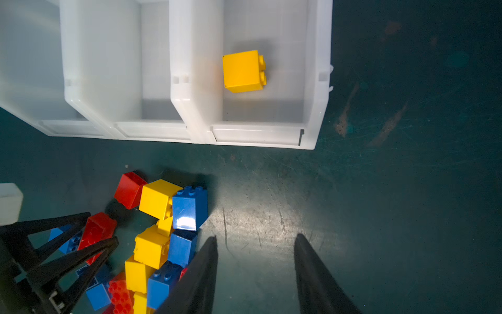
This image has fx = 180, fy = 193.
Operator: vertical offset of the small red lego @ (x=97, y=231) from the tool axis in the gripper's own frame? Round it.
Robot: Down: 13 centimetres.
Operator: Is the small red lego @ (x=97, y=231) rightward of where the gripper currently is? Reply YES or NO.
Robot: NO.
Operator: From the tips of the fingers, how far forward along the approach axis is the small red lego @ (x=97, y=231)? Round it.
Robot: 12 centimetres.
